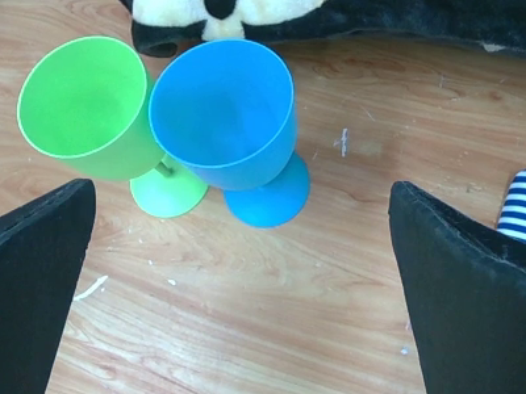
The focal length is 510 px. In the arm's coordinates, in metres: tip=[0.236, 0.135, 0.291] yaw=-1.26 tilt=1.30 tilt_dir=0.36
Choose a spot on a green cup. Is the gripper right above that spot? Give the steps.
Green cup: pixel (83, 104)
Where the gripper would land: (313, 301)
Offset right in the picture ≈ -0.148 m
Offset up in the picture ≈ 0.123 m
Picture right, in the arm's axes = (cos(yaw), sin(yaw)) = (cos(-1.26), sin(-1.26)) = (0.306, -0.952)
Picture up, in the arm's axes = (-sin(yaw), cos(yaw)) = (0.952, 0.306)
Move = offset right * picture right + offset up * picture up = -0.148 * (0.306, -0.952) + 0.123 * (0.952, 0.306) = (0.072, 0.179) m
New position = tip + move = (0.236, 0.135) + (0.072, 0.179) = (0.308, 0.314) m
Length of the move = sqrt(0.072^2 + 0.179^2) = 0.193 m
Lined up (within 0.02 m)? 0.193 >= 0.02, so no
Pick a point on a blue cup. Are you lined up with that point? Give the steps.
Blue cup: pixel (222, 118)
Where the gripper would land: (313, 301)
Offset right in the picture ≈ -0.052 m
Offset up in the picture ≈ 0.114 m
Picture right, in the arm's axes = (cos(yaw), sin(yaw)) = (cos(-1.26), sin(-1.26)) = (0.306, -0.952)
Picture up, in the arm's axes = (-sin(yaw), cos(yaw)) = (0.952, 0.306)
Move = offset right * picture right + offset up * picture up = -0.052 * (0.306, -0.952) + 0.114 * (0.952, 0.306) = (0.093, 0.084) m
New position = tip + move = (0.236, 0.135) + (0.093, 0.084) = (0.329, 0.219) m
Length of the move = sqrt(0.093^2 + 0.084^2) = 0.125 m
Lined up (within 0.02 m)? 0.125 >= 0.02, so no
